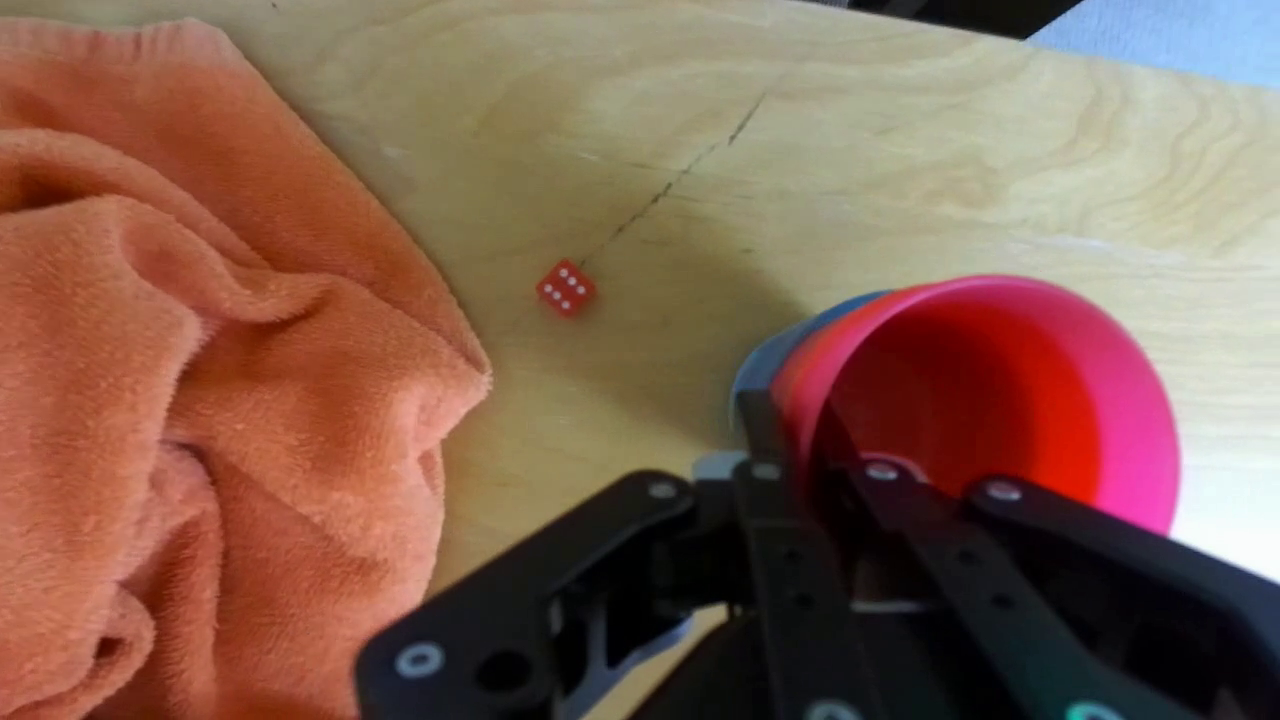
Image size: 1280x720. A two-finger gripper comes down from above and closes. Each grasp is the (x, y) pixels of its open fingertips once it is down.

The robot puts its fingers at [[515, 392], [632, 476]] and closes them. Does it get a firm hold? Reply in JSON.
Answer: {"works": false, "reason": "misses"}

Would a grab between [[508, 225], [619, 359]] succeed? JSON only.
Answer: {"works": true}

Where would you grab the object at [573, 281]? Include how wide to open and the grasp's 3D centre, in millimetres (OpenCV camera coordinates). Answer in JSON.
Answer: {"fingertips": [[528, 253], [605, 327]], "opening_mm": 37, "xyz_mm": [-27, -25, 252]}

